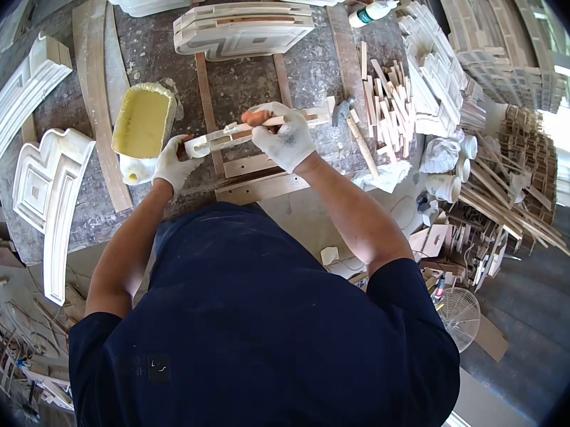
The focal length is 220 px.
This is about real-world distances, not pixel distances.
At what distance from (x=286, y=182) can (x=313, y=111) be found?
0.254 meters

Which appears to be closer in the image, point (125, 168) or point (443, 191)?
point (125, 168)

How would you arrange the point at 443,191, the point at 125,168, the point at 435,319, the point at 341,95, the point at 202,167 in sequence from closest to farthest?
the point at 435,319
the point at 125,168
the point at 202,167
the point at 341,95
the point at 443,191

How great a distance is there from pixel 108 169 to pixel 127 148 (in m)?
0.100

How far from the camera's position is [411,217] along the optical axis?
7.380 feet

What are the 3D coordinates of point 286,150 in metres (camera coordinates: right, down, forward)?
(0.003, -0.091, 0.309)

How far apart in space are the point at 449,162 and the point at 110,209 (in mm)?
2665

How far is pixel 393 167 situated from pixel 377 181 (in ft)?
0.477

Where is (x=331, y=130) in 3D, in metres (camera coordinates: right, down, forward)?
(0.161, -0.280, 0.700)

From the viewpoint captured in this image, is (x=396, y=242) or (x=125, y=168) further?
(x=125, y=168)

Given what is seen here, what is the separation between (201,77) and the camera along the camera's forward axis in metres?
0.483

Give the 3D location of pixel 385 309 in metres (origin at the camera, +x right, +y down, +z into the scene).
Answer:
(0.120, 0.114, 0.225)

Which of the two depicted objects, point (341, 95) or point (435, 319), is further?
point (341, 95)

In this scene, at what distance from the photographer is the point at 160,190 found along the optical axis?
1.236ft

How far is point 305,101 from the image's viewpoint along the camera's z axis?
2.089ft

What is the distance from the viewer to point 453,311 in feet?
4.550

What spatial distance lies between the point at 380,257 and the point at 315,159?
19.6 cm

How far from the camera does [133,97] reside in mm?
377

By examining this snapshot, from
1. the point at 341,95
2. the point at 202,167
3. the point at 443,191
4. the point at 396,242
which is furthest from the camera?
the point at 443,191

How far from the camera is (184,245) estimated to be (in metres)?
0.309

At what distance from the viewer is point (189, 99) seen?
502 millimetres

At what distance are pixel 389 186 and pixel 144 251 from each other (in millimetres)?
1360

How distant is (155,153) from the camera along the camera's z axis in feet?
1.607
